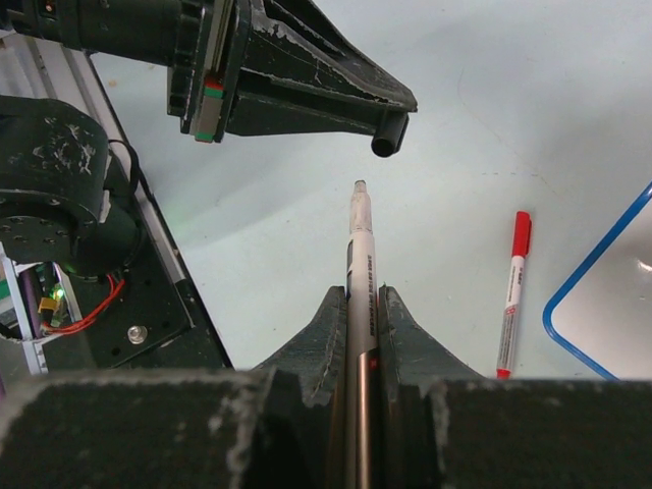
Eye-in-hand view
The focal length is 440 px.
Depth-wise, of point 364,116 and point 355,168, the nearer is point 364,116.
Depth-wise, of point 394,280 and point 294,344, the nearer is point 294,344.
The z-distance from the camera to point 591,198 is 368 mm.
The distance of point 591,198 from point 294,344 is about 370 mm.
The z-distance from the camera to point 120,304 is 361 mm.
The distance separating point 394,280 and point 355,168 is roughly 114 mm.
